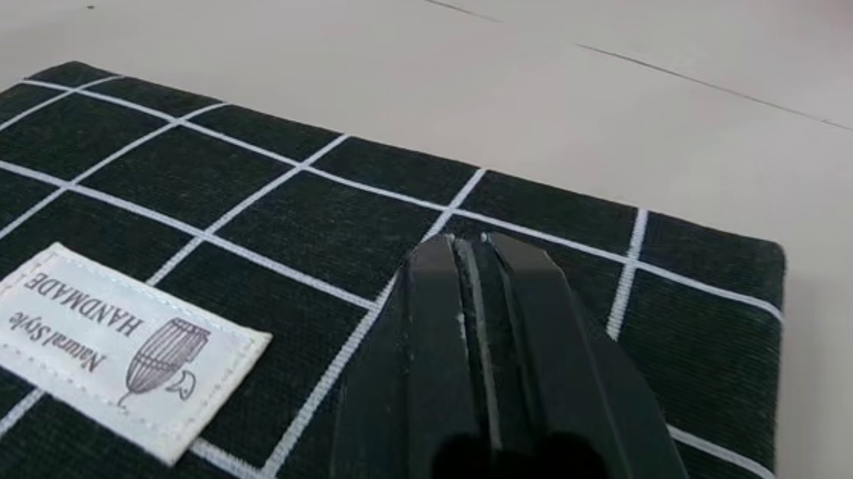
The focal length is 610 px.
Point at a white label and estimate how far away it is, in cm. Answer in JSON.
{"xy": [107, 347], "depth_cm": 10.2}
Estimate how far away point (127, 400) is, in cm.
9.4
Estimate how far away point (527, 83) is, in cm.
21.2
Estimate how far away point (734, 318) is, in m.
0.108
